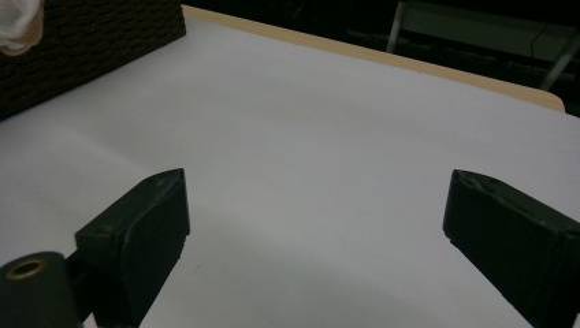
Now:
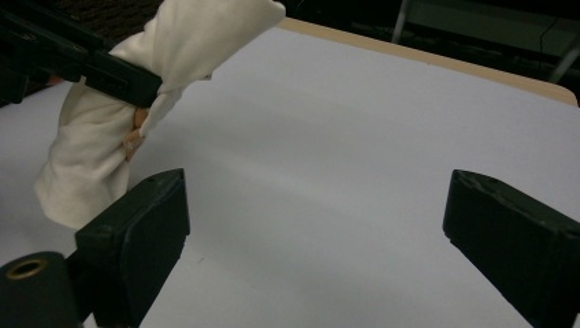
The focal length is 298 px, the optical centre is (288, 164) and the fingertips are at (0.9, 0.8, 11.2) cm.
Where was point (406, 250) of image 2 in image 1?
[402, 253]
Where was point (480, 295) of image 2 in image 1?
[475, 297]
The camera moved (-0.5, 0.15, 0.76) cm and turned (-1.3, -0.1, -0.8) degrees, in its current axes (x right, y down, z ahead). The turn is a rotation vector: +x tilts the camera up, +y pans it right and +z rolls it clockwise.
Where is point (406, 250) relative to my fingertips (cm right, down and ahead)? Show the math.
Match in image 1: (402, 253)
Lens distortion: small
Corrected for the turn = (402, 253) rotated by (1.3, 0.1, 0.8) degrees = (401, 247)
Disparity in x = 401 - 406 = -5 px, too small to triangulate
Estimated depth ≈ 22.1 cm
Right of the camera = (x - centre x) × depth / focal length = (406 - 288) × 22.1 / 298 = 8.8 cm
Down from the camera = (y - centre y) × depth / focal length = (250 - 164) × 22.1 / 298 = 6.4 cm
Offset = (right, down, depth) - fingertips = (8.8, 6.4, 22.1) - (0.9, 0.8, 11.2) = (7.9, 5.6, 10.9) cm
Between the fingers? no
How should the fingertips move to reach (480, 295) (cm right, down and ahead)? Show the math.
Match in image 1: (475, 297)
Lens distortion: small
Corrected for the turn = (475, 297) rotated by (1.3, 0.1, 0.8) degrees = (472, 292)
Disparity in x = 472 - 480 = -8 px, too small to triangulate
Estimated depth ≈ 20.1 cm
Right of the camera ≈ 13.1 cm
Down from the camera ≈ 9.0 cm
Offset = (right, down, depth) - fingertips = (13.1, 9.0, 20.1) - (0.9, 0.8, 11.2) = (12.2, 8.2, 8.9) cm
Between the fingers? no
